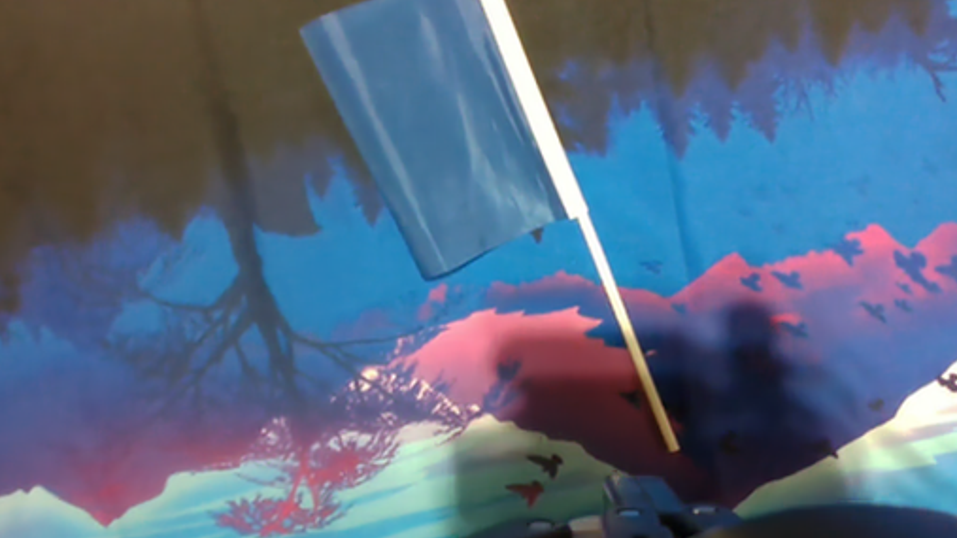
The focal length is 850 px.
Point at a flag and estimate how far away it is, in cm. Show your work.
Location: (402, 50)
Edge pixels: (363, 155), (512, 85)
Apparent size = sqrt((512 - 363)**2 + (155 - 85)**2) = 165 px
True size ~ 8.7 cm
Distance from the camera = focal length * true size / apparent size = 850 * 8.7 / 165 = 44.8 cm
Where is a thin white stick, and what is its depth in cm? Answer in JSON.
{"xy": [576, 208], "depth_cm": 45.8}
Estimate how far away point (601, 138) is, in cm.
45.4
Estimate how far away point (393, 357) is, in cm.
46.9
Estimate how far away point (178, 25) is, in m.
0.445
